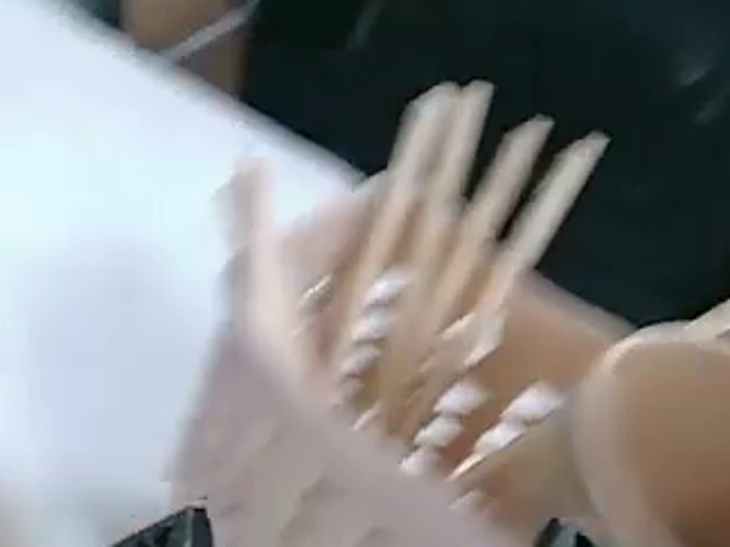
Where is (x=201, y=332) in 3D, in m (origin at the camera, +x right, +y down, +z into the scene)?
(-0.067, 0.024, 0.411)

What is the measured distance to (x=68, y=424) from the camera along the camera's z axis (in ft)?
1.17

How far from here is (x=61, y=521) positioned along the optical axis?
12.88 inches

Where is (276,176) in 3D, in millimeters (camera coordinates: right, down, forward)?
(-43, -47, 499)

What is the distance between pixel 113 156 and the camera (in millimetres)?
465

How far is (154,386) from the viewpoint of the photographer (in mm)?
382

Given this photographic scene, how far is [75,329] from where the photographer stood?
387 millimetres

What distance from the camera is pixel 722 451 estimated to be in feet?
0.79

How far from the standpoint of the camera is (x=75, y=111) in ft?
1.57

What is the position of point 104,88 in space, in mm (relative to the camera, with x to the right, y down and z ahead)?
(-127, -90, 497)

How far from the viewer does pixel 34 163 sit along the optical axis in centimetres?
44.4

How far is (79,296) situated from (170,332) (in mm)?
39

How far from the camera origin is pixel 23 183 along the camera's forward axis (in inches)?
17.03
